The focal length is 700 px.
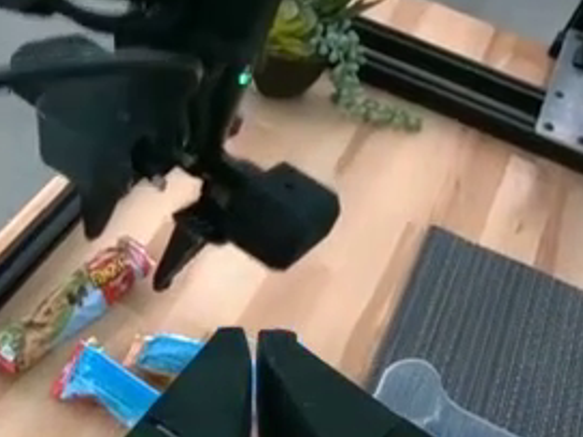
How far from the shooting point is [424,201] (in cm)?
60.0

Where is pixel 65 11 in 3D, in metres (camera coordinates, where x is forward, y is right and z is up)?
(0.270, -0.091, 0.083)

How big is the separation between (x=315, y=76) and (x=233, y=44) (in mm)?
328

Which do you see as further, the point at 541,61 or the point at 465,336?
the point at 541,61

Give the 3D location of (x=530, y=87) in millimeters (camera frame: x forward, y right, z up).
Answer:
(707, 223, 125)

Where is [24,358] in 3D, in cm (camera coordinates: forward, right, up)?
(41.0, -16.5, -8.7)

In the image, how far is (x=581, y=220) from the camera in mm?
623

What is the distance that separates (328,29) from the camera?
0.610 metres

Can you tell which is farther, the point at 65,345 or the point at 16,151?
the point at 16,151

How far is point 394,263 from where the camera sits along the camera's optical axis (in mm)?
549

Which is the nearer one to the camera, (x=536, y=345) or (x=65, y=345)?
(x=65, y=345)

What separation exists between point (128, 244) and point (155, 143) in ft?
0.700

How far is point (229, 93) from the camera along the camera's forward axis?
326mm

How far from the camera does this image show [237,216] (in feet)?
1.080

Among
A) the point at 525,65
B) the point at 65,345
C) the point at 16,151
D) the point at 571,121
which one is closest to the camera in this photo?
the point at 65,345

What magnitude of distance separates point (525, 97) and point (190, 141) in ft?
1.498

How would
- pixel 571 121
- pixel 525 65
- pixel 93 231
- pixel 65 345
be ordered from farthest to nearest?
pixel 525 65 → pixel 571 121 → pixel 65 345 → pixel 93 231

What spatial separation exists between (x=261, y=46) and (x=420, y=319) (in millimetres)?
268

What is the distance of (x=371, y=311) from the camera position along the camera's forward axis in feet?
1.689

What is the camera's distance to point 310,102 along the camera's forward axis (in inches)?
25.64

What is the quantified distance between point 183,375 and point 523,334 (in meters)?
0.483

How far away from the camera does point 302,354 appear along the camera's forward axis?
0.096 metres

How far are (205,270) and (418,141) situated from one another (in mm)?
248
